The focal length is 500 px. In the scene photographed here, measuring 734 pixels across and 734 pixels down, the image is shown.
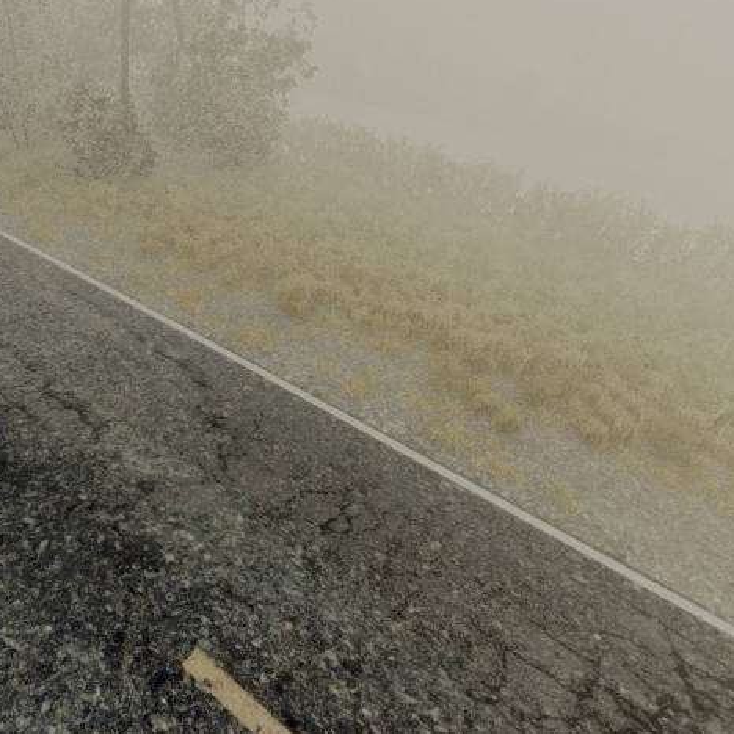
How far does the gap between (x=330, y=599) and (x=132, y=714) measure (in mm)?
1802

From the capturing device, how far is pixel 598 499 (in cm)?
717

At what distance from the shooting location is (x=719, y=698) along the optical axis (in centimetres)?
498

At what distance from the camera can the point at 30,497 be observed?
15.9ft

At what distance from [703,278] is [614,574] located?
1366cm

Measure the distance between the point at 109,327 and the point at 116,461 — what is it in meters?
3.13

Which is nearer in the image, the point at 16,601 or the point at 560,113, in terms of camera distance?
the point at 16,601

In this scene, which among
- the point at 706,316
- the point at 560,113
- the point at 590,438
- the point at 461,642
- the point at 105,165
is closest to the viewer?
the point at 461,642

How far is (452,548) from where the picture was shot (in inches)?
223

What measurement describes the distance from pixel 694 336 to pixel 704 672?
9078mm

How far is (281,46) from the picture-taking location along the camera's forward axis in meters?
15.8

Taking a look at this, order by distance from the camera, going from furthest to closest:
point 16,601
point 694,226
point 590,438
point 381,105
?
point 381,105 → point 694,226 → point 590,438 → point 16,601

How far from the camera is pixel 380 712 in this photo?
410cm

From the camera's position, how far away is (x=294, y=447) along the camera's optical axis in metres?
6.37

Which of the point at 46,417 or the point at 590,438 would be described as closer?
the point at 46,417

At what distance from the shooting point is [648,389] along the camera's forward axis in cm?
973

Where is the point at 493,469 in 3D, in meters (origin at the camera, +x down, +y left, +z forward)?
(1.39, -1.68, 7.19)

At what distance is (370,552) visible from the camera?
209 inches

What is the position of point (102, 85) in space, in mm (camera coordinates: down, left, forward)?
(-8190, 7697, 13420)

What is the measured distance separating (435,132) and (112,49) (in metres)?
27.4

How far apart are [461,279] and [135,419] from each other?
860 cm

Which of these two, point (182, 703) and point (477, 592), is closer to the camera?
point (182, 703)

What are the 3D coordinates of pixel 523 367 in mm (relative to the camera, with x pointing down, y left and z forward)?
(-17, -2967, 10159)
